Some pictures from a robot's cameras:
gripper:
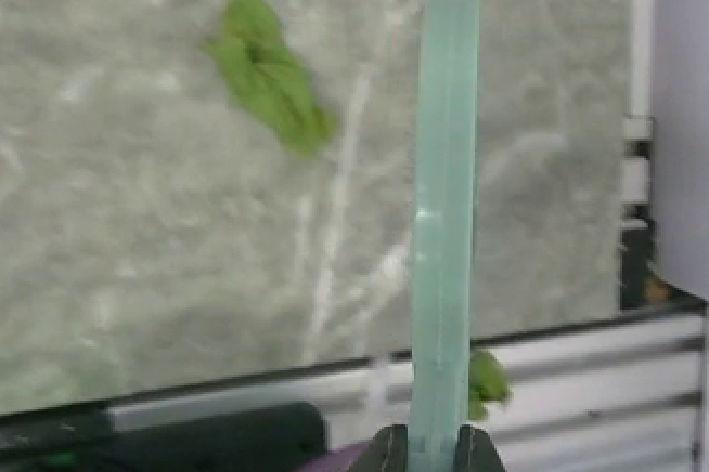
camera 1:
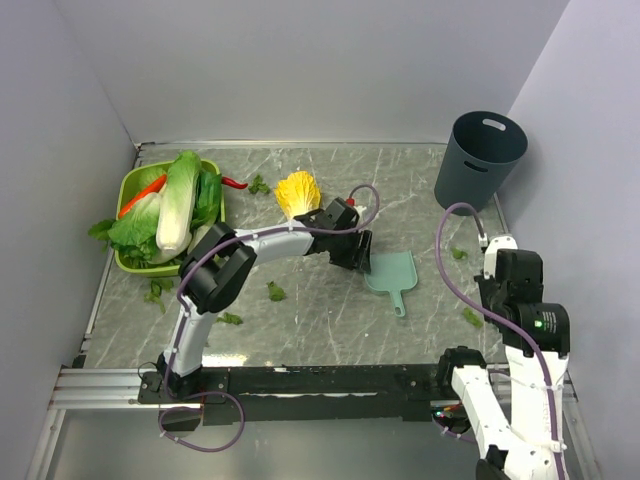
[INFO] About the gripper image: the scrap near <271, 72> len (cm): 6
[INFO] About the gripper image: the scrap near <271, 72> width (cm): 3
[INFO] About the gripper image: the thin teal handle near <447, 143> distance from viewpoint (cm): 13
